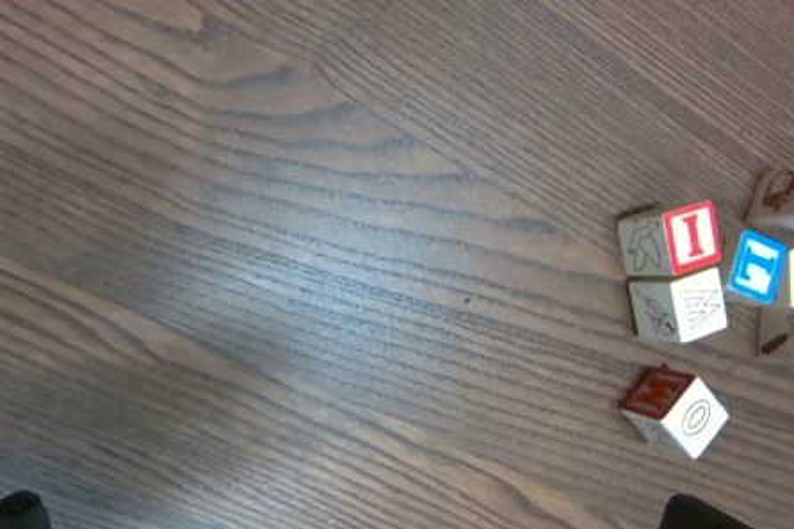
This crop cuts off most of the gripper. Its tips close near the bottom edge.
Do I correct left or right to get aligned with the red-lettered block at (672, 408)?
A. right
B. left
A

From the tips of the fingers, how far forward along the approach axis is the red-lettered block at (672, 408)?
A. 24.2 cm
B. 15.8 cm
B

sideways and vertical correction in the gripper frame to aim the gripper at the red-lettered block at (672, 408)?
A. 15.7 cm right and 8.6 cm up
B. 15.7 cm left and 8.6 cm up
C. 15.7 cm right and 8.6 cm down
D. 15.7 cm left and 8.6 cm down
C

